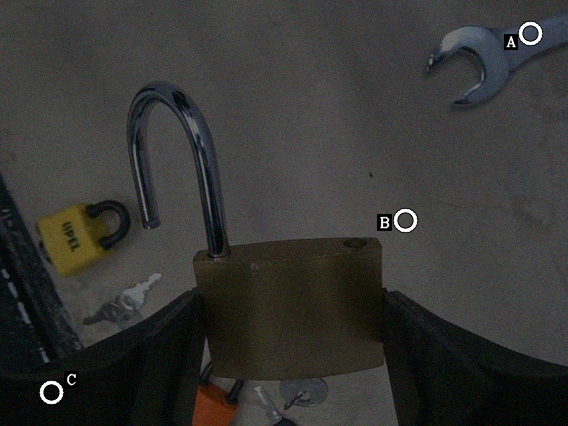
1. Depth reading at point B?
0.262 m.
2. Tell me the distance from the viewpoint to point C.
0.064 m.
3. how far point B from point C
0.233 m.
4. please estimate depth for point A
0.230 m.
